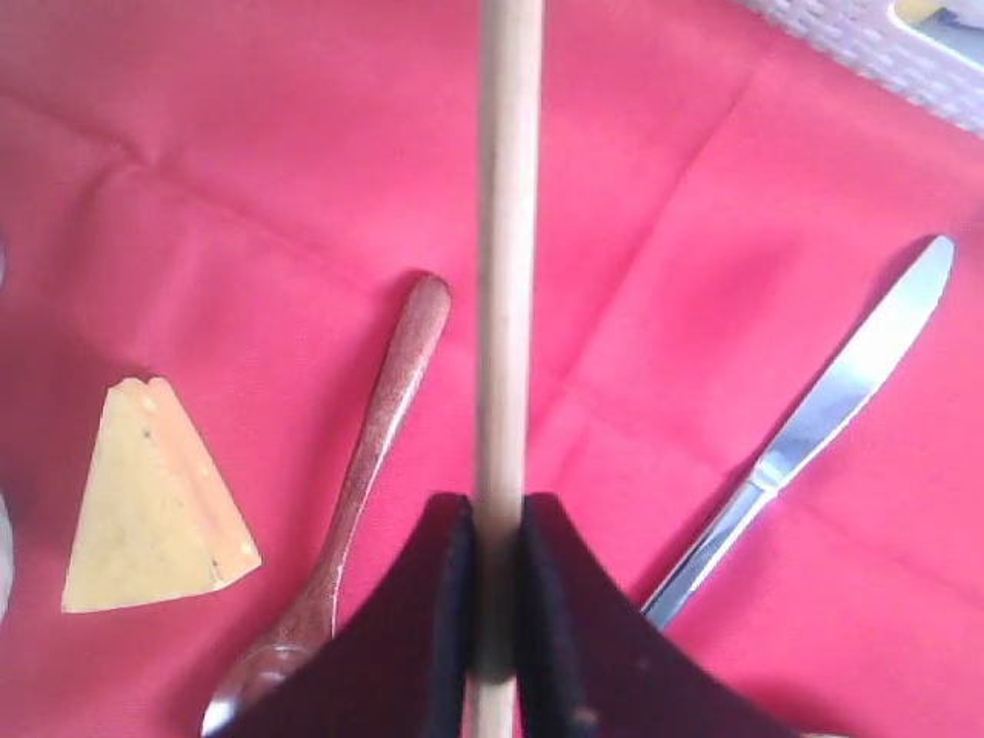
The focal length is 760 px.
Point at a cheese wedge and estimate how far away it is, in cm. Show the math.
Position in the image: (162, 534)
Opposite edges: (130, 378), (163, 600)
Size in the image = √((163 − 130)² + (600 − 378)²) = 224 px
Physical size ≈ 6.7 cm
Depth = focal length × physical size ÷ size in the image = 760 × 6.7 ÷ 224 = 22.7 cm
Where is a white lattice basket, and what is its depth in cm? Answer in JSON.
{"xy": [920, 65], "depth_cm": 22.4}
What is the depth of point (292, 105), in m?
0.26
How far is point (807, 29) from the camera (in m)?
0.24
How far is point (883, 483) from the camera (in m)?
0.26
